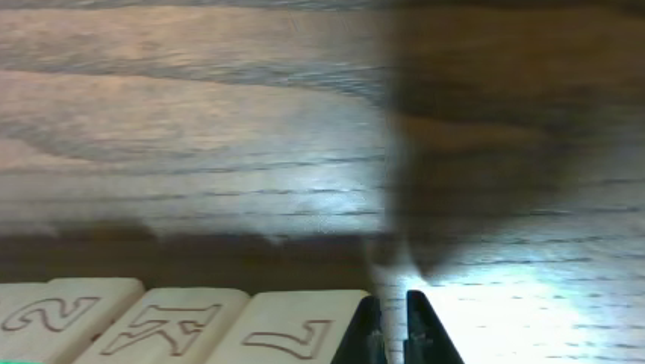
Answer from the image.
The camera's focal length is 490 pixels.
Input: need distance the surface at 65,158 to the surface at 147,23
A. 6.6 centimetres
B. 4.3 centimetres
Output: B
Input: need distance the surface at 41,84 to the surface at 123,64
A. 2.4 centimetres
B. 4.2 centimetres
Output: A
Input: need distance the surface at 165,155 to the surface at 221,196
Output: 1.6 centimetres
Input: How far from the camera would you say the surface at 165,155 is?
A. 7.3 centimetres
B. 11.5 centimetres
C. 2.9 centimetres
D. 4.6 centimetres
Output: B
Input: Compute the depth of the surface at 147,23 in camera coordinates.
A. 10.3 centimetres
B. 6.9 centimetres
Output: A
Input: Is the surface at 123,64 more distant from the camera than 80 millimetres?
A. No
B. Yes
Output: B
